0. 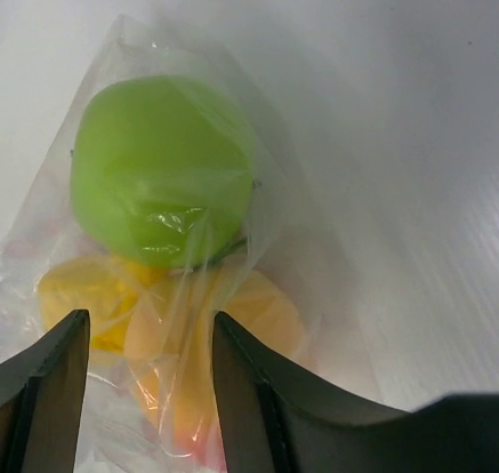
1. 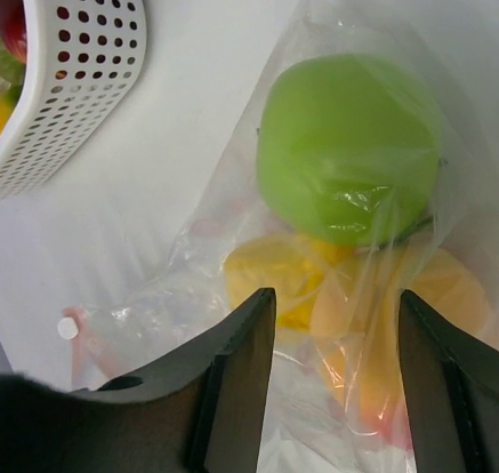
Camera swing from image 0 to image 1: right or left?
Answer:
Left
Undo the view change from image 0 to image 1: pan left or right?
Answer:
Right
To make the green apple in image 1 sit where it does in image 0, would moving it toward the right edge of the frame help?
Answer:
No
